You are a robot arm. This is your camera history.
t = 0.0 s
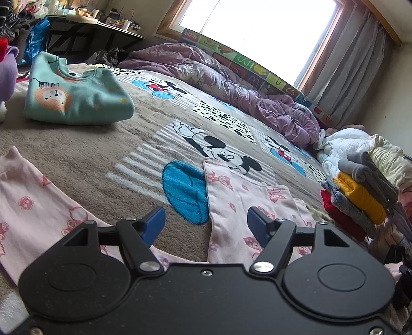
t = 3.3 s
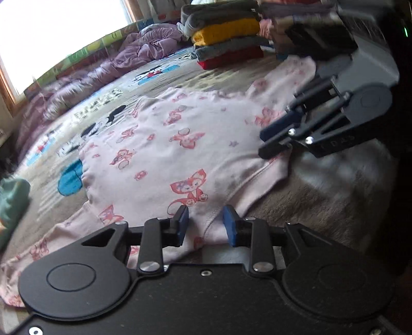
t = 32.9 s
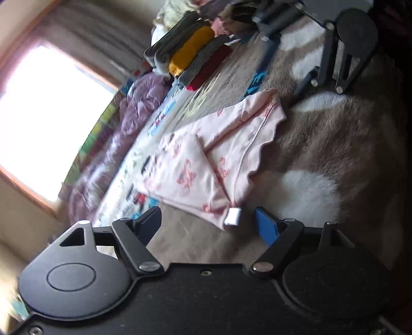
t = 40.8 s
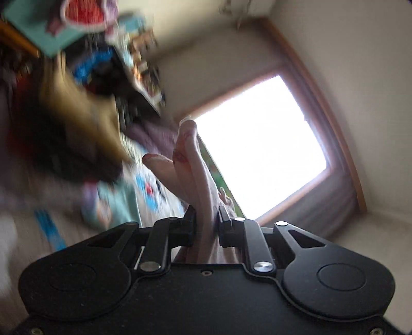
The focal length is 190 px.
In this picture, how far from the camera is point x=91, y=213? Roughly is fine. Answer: Roughly 36 cm
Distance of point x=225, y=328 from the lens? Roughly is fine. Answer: Roughly 4 cm
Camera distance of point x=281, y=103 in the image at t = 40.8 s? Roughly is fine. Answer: Roughly 206 cm
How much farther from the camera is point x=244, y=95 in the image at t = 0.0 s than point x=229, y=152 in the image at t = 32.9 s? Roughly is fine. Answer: 111 cm
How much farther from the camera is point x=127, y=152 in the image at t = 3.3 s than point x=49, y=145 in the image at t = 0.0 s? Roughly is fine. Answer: 8 cm
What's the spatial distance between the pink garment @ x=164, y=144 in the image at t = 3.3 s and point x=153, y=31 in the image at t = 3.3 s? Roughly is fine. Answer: Roughly 150 cm
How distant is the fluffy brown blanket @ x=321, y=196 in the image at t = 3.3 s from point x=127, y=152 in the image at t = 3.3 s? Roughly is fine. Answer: Roughly 25 cm
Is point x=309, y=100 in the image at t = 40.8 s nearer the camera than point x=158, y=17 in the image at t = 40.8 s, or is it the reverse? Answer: Point x=158, y=17 in the image at t = 40.8 s
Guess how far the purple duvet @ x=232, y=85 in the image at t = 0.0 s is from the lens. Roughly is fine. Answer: Roughly 135 cm
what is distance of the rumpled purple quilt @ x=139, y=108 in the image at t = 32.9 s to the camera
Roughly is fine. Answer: Roughly 148 cm
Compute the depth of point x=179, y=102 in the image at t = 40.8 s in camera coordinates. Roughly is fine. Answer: Roughly 193 cm
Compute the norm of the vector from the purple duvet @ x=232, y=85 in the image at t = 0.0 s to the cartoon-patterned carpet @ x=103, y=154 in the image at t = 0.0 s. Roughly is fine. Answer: Roughly 130 cm
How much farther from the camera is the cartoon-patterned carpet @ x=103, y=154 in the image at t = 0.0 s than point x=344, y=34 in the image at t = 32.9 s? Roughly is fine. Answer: 13 cm
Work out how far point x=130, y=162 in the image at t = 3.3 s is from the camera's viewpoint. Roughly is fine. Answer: Roughly 24 cm
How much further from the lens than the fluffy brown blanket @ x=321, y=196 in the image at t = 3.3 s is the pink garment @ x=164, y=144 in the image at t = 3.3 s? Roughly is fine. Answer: Roughly 11 cm
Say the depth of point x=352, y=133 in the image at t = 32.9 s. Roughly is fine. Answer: Roughly 10 cm
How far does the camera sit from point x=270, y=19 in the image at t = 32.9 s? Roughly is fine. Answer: Roughly 16 cm
